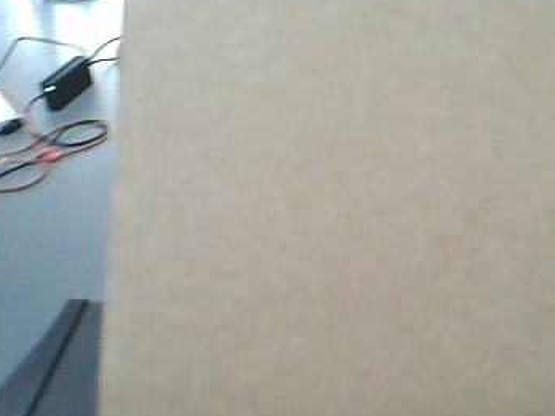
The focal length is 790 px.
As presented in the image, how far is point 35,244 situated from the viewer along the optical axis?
5.925 ft

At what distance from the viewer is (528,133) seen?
7.4cm

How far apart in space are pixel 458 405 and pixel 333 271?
0.017 meters

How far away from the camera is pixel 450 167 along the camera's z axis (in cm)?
7.4

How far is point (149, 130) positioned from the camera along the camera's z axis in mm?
75

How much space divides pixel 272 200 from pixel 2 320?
1.625 metres

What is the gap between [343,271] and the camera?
0.248ft

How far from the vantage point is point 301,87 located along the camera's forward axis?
0.244 feet

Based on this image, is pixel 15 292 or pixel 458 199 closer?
pixel 458 199

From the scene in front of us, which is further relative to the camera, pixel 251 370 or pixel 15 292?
pixel 15 292

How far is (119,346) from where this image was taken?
0.077m

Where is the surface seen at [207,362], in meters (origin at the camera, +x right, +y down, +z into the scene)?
(-0.006, 0.014, 0.076)

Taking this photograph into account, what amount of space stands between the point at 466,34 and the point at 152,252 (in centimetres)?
3.6

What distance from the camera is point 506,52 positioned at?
0.241 ft

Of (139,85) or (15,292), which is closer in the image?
(139,85)

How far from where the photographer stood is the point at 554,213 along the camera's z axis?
7.4 centimetres

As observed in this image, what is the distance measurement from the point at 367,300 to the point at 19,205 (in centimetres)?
196.6

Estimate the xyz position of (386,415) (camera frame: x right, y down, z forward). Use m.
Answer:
(0.010, 0.019, 0.075)

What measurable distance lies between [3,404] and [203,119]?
3.8 centimetres

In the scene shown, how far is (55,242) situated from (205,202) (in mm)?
1818

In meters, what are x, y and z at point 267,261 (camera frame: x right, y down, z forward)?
(-0.001, 0.005, 0.076)
